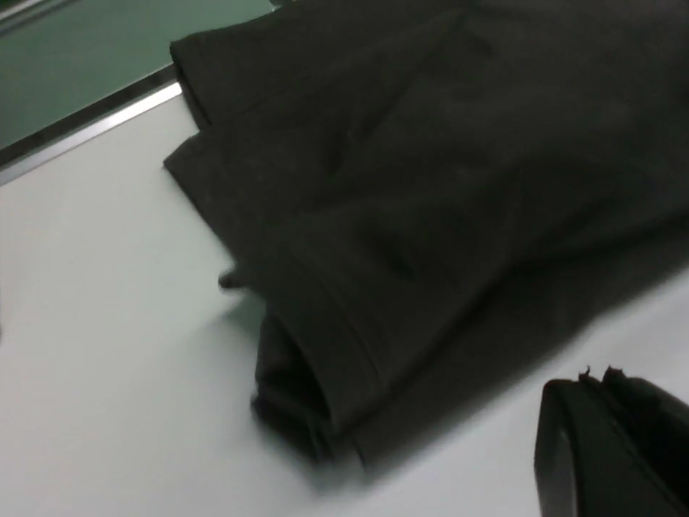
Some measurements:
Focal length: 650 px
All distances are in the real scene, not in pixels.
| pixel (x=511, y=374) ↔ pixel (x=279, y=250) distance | 12.8 cm. |
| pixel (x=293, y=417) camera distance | 29.0 cm. |
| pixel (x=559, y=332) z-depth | 32.4 cm. |
